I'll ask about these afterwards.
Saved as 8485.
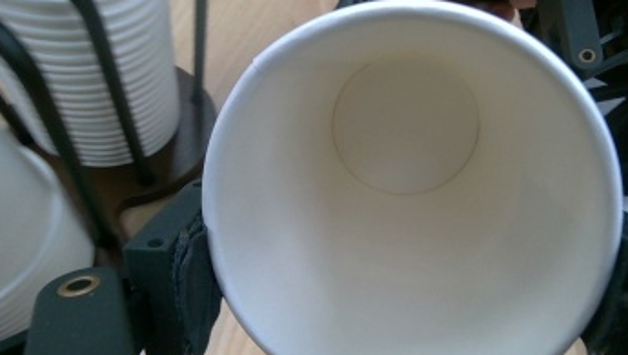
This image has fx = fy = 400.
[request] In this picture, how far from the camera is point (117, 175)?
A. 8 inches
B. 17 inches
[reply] A.
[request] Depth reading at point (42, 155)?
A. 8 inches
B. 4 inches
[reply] A.
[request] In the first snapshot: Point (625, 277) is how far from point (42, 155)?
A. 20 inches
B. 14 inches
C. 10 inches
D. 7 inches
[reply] C.
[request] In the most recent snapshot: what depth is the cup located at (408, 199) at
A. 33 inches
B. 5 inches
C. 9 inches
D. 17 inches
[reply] B.
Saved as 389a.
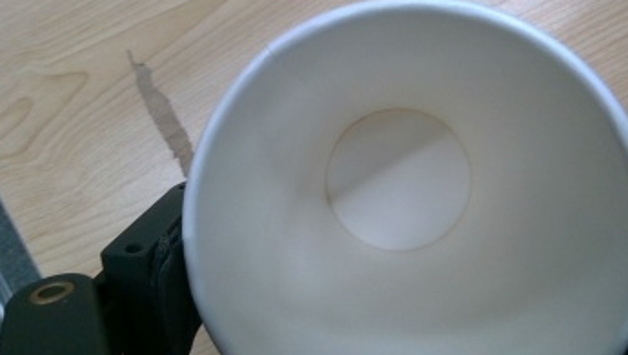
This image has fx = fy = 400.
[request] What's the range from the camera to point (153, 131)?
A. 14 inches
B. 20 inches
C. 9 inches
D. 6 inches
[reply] D.
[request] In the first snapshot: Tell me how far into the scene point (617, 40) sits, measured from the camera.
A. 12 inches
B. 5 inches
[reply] B.
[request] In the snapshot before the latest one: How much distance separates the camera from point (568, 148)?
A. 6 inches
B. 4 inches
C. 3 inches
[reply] C.
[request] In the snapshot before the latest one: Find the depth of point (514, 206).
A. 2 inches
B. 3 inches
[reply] B.
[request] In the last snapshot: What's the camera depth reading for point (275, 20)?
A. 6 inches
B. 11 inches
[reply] A.
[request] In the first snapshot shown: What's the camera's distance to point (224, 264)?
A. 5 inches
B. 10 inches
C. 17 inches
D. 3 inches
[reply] D.
